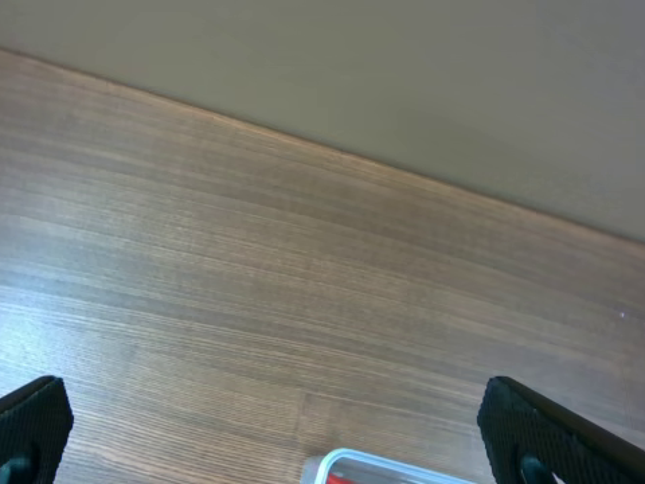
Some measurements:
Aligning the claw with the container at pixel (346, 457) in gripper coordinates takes 5 centimetres to the right and 20 centimetres down.
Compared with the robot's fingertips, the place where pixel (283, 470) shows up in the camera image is lower.
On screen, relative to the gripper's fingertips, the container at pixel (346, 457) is lower.
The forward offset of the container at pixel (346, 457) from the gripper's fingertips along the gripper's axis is 14 centimetres.
